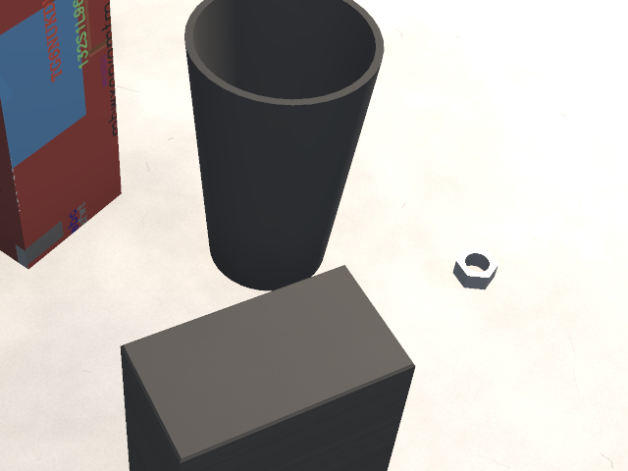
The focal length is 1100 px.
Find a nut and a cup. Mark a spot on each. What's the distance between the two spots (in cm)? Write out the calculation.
Nut: at (479, 261), depth ≈ 48.3 cm
Cup: at (276, 142), depth ≈ 39.0 cm
Offset across the image ≈ 9.7 cm
Depth offset = 48.3 - 39.0 = 9.3 cm
Distance = √(offset across the image² + depth offset²) = √(9.7² + 9.3²) = 13.4 cm
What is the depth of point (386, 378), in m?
0.340
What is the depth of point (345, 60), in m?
0.429
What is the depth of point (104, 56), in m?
0.432
